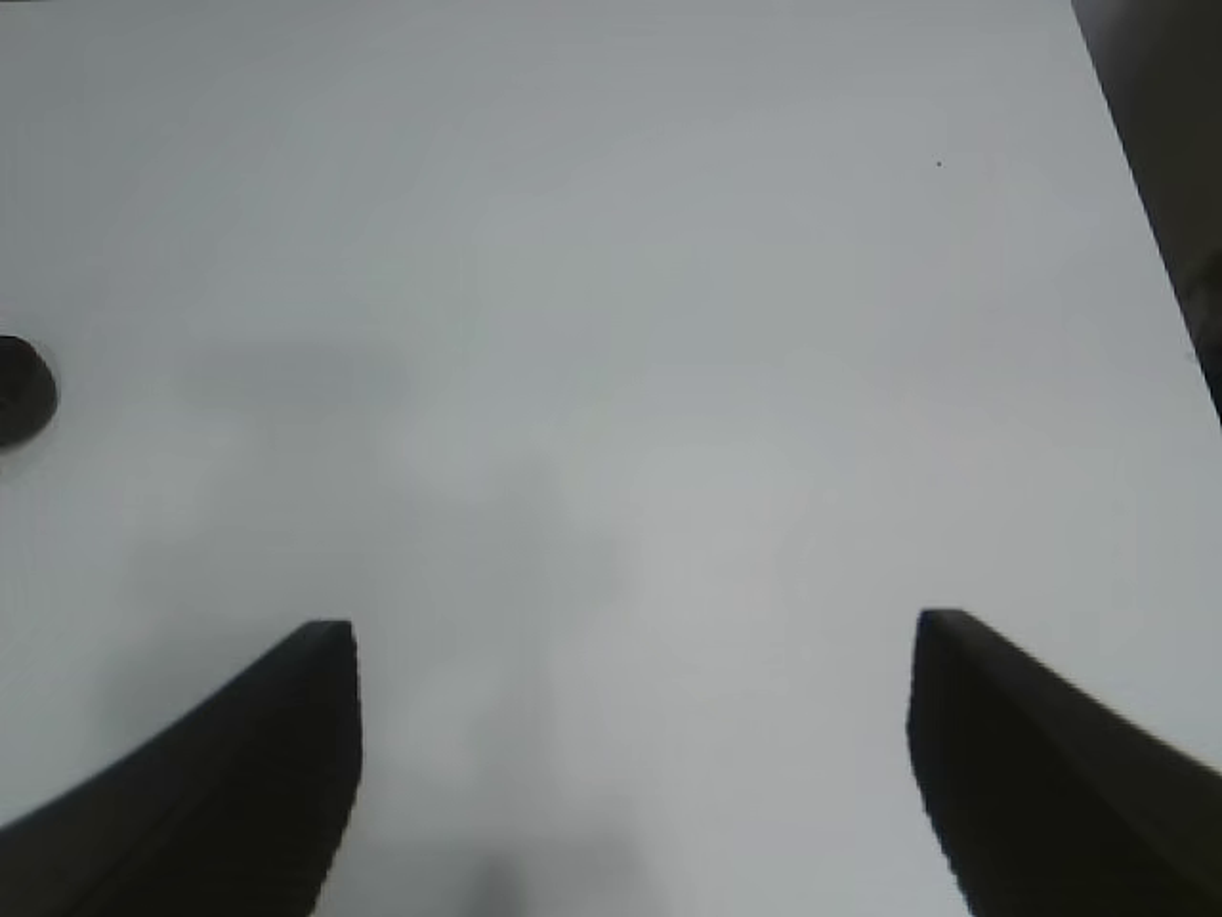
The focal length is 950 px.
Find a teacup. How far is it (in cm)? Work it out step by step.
Pixel: (20, 386)
Edges: (29, 342), (29, 440)
Apparent size = 440 − 342 = 98 px
Physical size ≈ 3.9 cm
Depth = focal length × physical size / apparent size = 950 × 3.9 / 98 = 37.8 cm
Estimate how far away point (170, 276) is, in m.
0.429
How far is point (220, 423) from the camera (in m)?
0.390
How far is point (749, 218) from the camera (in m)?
0.450
